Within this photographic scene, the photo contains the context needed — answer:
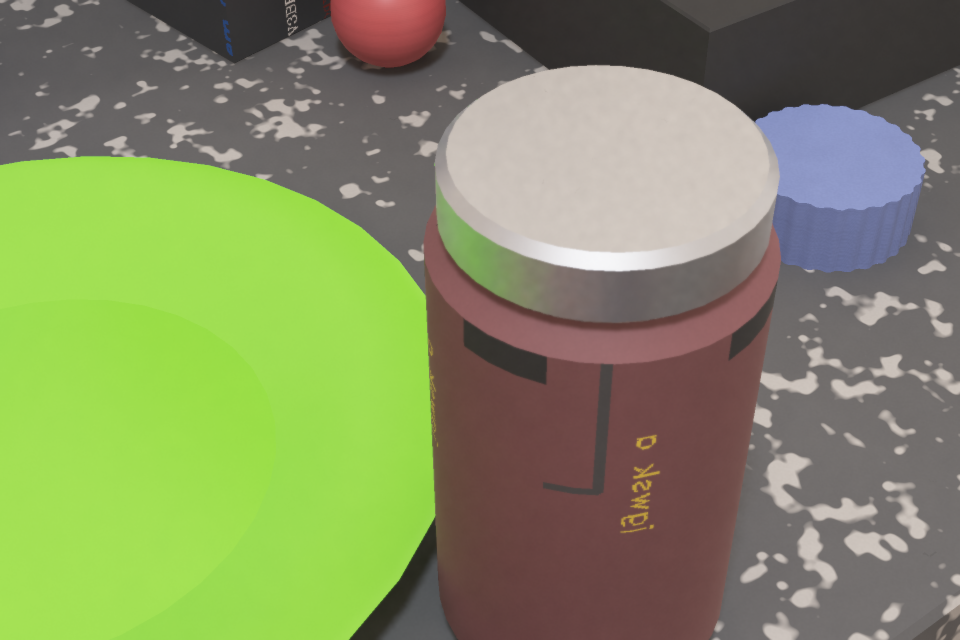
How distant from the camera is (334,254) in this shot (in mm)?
395

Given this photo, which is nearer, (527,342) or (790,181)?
(527,342)

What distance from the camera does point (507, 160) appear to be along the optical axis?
0.244 m

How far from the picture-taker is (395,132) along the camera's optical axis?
47.0cm

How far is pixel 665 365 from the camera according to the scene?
23.8 cm

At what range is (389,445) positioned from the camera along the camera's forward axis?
0.344 m

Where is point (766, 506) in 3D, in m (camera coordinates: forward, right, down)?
(0.349, 0.070, 0.046)

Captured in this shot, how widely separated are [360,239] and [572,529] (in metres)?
0.153

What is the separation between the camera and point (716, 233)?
0.753 feet

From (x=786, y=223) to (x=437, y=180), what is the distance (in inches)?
7.56

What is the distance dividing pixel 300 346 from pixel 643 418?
15.5 centimetres

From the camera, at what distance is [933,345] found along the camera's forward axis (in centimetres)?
39.1

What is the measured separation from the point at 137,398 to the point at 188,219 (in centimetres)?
6.4

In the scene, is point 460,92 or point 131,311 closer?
point 131,311

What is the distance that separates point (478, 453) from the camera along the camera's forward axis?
26.4 centimetres

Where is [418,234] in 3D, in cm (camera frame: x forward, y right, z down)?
(43.0, -1.9, -2.6)

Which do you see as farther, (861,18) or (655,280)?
(861,18)

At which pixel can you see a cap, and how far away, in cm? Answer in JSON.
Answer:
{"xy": [842, 186], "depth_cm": 40.8}
